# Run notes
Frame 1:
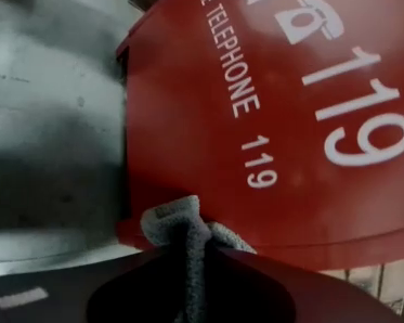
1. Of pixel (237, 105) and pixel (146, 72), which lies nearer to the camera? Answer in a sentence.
Pixel (237, 105) is in front.
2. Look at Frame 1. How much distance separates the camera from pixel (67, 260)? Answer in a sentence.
The camera is 5.2 in from pixel (67, 260).
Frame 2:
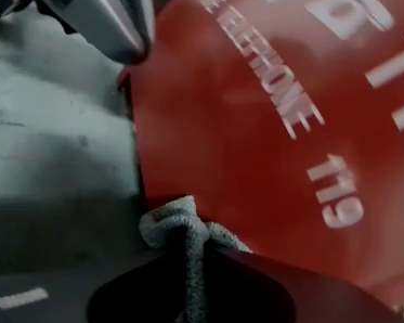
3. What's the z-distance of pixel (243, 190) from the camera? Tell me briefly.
Somewhere near 3.6 in.
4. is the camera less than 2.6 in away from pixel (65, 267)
no
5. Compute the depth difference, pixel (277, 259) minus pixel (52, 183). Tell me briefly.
Estimated -2.0 in.
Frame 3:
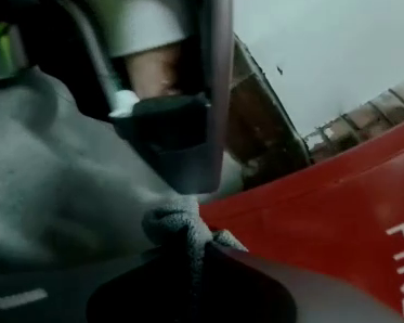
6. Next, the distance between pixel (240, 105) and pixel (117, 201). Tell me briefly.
Around 9.3 in.
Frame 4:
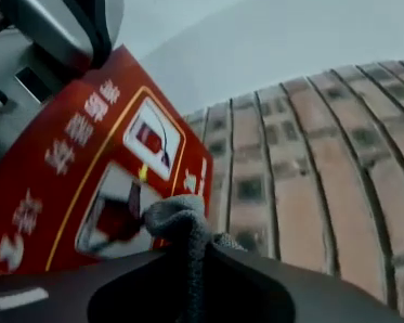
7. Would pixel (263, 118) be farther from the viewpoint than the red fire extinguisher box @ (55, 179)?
yes
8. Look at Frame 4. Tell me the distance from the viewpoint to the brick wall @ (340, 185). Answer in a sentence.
I'd estimate 6.2 in.
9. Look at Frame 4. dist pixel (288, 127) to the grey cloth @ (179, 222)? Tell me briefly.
Roughly 9.0 in in a straight line.
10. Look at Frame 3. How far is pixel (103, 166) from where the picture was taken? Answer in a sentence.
It's roughly 5.8 in from the lens.
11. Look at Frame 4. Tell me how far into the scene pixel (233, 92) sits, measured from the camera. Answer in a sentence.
Its depth is about 14.5 in.
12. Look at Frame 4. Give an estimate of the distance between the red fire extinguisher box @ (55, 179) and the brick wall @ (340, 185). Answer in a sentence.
The distance is about 10.1 in.
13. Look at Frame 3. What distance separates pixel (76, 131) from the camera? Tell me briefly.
5.4 in or so.
